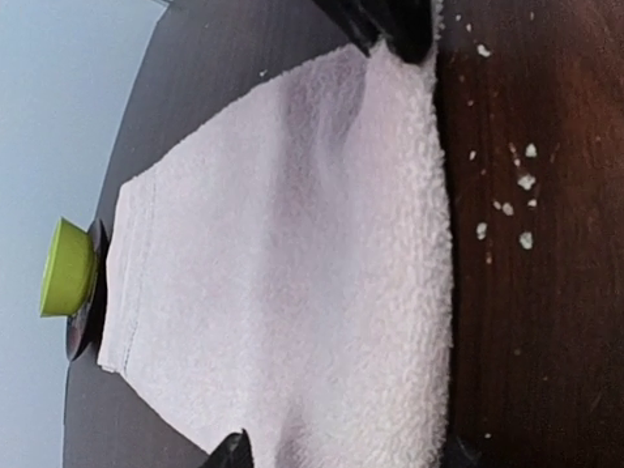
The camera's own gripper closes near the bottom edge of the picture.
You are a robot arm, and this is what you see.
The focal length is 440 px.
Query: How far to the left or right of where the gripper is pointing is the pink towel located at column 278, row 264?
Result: 25 mm to the left
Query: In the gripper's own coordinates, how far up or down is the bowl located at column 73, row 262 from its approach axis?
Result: 102 mm down
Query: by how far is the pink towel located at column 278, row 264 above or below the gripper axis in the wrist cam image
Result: 12 mm up
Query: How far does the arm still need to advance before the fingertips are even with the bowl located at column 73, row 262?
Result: 272 mm
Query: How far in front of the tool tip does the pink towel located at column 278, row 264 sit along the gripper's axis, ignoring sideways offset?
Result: 71 mm
